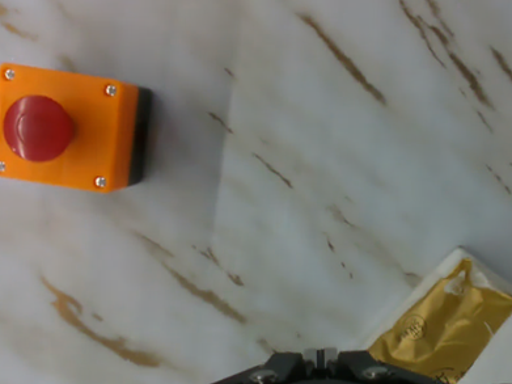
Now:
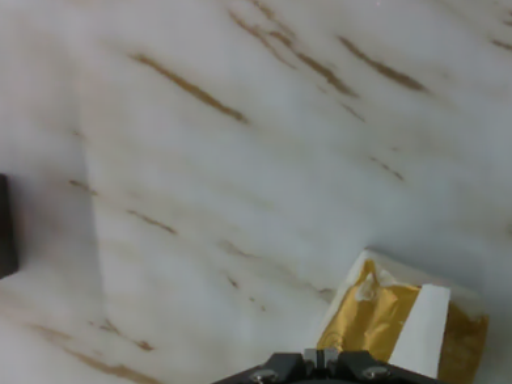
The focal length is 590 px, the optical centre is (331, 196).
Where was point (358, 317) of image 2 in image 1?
[442, 307]
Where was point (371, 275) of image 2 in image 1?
[463, 273]
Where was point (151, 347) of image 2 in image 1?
[241, 283]
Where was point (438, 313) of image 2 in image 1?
out of view
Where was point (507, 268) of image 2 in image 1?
out of view
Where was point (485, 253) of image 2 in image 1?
out of view
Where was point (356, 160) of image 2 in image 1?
[474, 165]
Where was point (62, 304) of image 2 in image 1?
[171, 223]
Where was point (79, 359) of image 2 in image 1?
[173, 276]
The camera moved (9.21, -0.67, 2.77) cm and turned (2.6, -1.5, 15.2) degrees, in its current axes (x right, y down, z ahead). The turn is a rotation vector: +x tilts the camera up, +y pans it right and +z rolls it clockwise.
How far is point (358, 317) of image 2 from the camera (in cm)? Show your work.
In image 1: (442, 307)
Lens distortion: small
Corrected for the turn = (442, 307) rotated by (-2.6, 1.5, -15.2) degrees = (488, 300)
Disparity in x = 488 - 358 = 130 px
Pixels from centre = 488 - 331 = 157 px
Depth = (focal length × move right - pixels from centre × move ahead) / disparity = (590 × 9.21 - 157 × 2.77) / 130 = (5433.9 - 434.89) / 130 = 4999.01 / 130 = 38.5 cm
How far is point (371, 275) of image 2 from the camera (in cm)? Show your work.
In image 1: (463, 273)
Lens distortion: small
Corrected for the turn = (463, 273) rotated by (-2.6, 1.5, -15.2) degrees = (499, 261)
Disparity in x = 499 - 371 = 128 px
Pixels from centre = 499 - 331 = 168 px
Depth = (focal length × move right - pixels from centre × move ahead) / disparity = (590 × 9.21 - 168 × 2.77) / 128 = (5433.9 - 465.36) / 128 = 4968.54 / 128 = 38.8 cm
